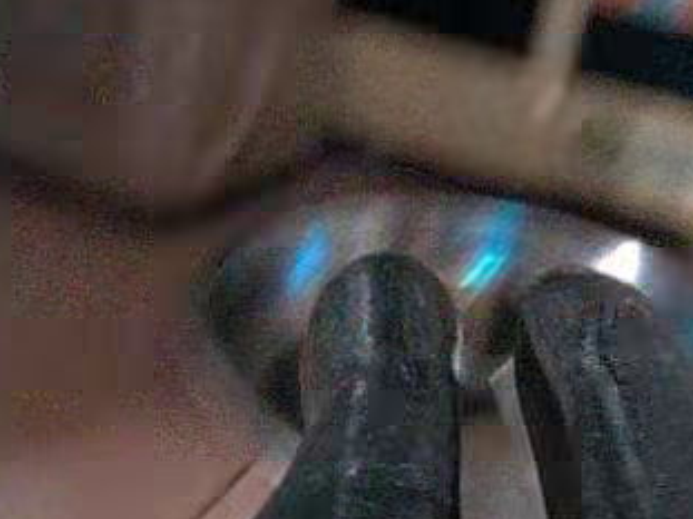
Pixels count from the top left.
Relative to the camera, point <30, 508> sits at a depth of 199 mm.
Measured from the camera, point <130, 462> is 216 mm away.
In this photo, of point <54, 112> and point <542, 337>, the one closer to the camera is point <542, 337>.
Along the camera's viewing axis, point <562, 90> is 333 mm out.
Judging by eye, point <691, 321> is 262 mm from the camera.
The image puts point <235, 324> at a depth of 236 mm.
